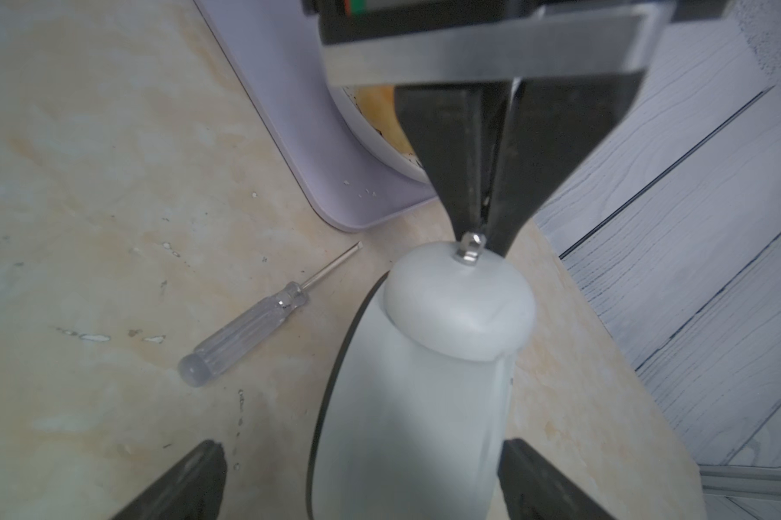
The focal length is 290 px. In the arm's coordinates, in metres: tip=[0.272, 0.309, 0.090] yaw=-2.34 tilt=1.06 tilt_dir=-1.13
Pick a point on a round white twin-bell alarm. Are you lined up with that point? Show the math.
Round white twin-bell alarm: at (409, 396)
Where the gripper would land if it went straight down: (364, 443)
Error right in the picture ≈ 0.002 m
Error up in the picture ≈ 0.012 m
Picture right, in the arm's axes = (cos(yaw), sin(yaw)) = (cos(-2.34), sin(-2.34)) = (-0.696, -0.718)
Picture up, in the arm's axes = (-sin(yaw), cos(yaw)) = (0.718, -0.696)
Move = error right × picture right + error up × picture up = 0.002 × (-0.696, -0.718) + 0.012 × (0.718, -0.696) = (0.007, -0.010) m
New position = tip + move = (0.272, 0.309) + (0.007, -0.010) = (0.279, 0.299) m
Length of the move = √(0.007² + (-0.010)²) = 0.012 m
Lined up (within 0.02 m)? 0.012 < 0.02, so yes
